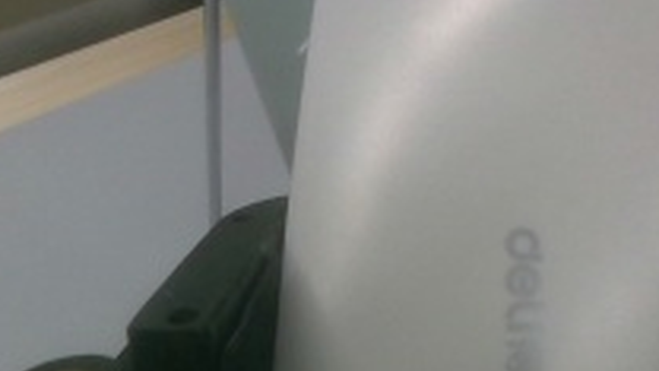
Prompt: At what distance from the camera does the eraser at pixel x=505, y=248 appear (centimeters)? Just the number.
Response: 8.2

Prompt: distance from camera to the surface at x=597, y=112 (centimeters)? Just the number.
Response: 8.6

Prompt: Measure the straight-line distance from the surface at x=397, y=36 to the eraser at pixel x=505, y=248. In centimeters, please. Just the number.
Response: 3.2

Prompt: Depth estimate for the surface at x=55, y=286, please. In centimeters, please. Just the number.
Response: 32.2

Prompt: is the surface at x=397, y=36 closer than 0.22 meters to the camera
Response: yes

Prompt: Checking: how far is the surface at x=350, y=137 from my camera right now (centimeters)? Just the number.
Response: 8.9

